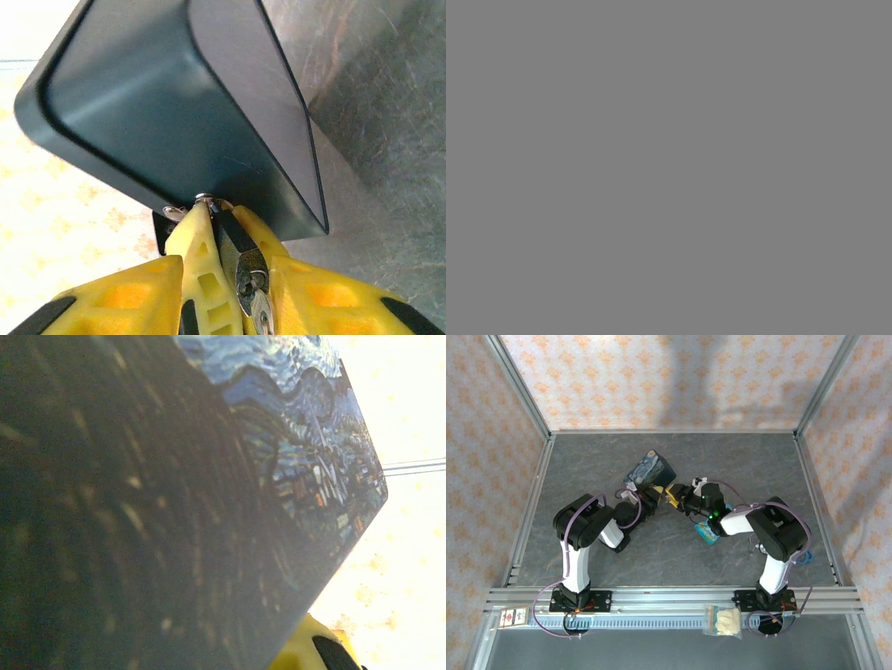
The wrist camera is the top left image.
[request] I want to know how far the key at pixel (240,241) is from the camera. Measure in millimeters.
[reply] 97 mm from the camera.
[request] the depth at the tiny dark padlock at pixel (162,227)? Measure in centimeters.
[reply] 19.6 cm.
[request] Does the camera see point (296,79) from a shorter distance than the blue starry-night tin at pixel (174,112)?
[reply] no
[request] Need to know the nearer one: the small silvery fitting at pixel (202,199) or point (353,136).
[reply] The small silvery fitting at pixel (202,199) is in front.
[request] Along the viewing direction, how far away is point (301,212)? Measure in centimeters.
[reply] Close to 13.7 cm.
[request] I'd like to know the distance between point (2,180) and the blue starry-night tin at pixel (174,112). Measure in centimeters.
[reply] The distance is about 73.6 cm.
